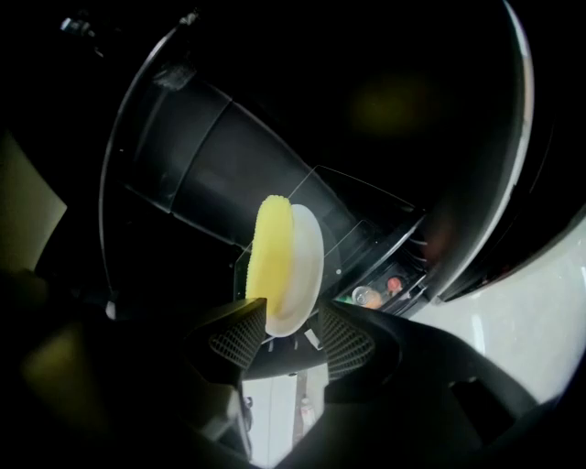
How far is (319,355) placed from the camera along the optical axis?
277mm

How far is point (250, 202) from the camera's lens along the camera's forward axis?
301mm

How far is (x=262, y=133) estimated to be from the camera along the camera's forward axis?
0.737 ft

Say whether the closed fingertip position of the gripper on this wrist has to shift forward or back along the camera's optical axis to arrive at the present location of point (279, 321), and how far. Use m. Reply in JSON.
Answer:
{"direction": "forward", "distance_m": 0.023}

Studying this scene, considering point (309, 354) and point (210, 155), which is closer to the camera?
point (210, 155)

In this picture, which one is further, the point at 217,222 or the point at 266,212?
the point at 217,222

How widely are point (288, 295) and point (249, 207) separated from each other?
0.768 ft

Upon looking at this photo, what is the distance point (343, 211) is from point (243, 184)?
0.264 m

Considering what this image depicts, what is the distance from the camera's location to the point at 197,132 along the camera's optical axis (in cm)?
19.7

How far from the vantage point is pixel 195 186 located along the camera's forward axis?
0.830 ft

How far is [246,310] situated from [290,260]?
7.5cm

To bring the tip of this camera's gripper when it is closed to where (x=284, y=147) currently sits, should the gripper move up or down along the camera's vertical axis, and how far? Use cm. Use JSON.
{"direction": "up", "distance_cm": 22.1}

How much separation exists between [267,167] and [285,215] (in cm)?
15.0

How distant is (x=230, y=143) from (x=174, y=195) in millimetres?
173

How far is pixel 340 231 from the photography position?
394 millimetres

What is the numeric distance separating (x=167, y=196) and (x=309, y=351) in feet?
1.618

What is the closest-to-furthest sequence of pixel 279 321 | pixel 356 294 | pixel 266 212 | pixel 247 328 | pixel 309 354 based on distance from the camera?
pixel 247 328 < pixel 279 321 < pixel 266 212 < pixel 309 354 < pixel 356 294

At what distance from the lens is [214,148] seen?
0.223 meters

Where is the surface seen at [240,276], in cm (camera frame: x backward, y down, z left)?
(-31.1, 10.2, 12.5)

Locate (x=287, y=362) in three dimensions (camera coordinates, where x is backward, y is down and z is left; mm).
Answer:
(-225, 267, 10)

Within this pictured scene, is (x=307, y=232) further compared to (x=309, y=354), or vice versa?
(x=309, y=354)

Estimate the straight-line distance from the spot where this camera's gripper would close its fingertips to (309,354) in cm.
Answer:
29.0

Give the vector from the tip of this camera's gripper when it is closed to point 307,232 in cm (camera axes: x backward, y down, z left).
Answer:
(-3.5, -5.4, -2.2)

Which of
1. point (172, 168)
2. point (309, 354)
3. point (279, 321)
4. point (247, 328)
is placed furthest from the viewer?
point (309, 354)

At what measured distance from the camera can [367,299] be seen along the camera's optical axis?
1.137 ft

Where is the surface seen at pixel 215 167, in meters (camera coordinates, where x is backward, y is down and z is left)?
(-0.242, -0.133, 0.155)

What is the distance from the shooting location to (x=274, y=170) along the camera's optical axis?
0.272 metres
